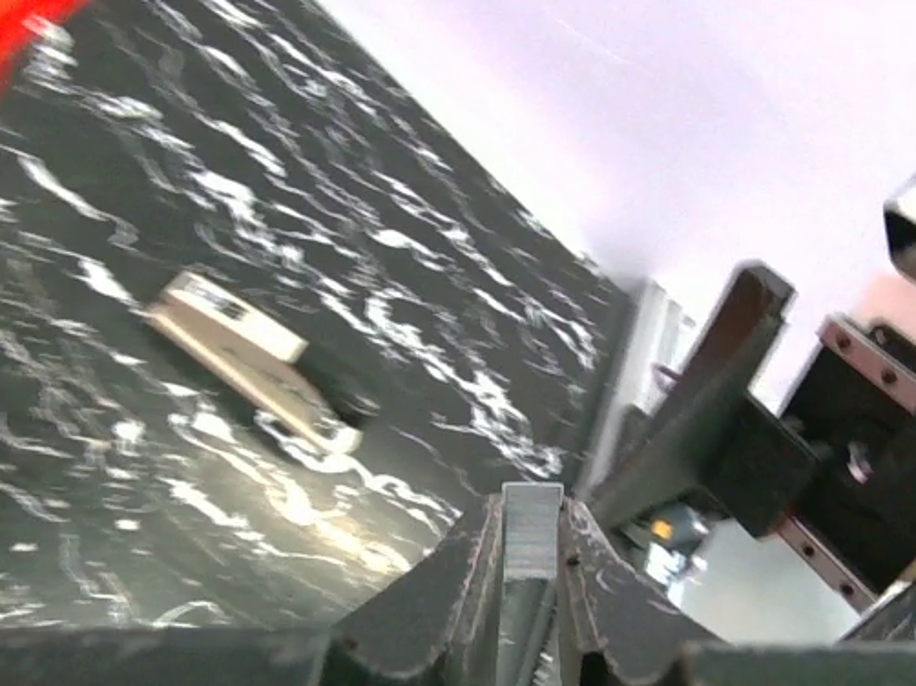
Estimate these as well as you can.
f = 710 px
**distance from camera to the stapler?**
approx. 46.3 cm

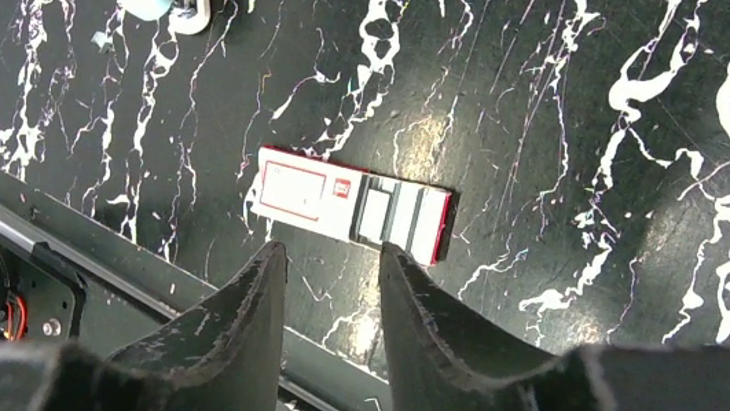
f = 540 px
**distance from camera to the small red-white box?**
approx. 29.0 cm

